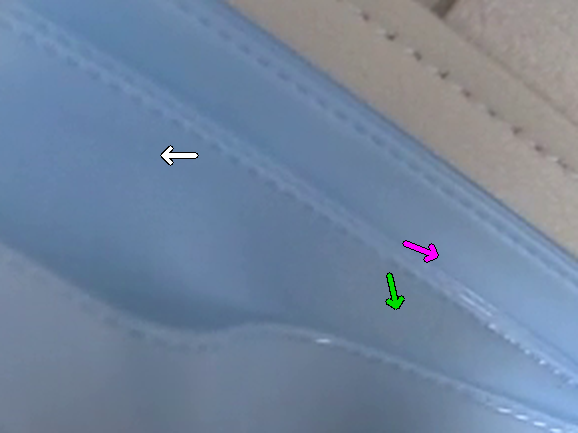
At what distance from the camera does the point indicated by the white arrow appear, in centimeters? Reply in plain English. About 7.4 cm.
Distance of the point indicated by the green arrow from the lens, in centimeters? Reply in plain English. 8.1 cm or so.
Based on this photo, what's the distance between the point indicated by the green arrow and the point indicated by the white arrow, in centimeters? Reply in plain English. About 2.8 cm.
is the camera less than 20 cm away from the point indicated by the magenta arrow Yes
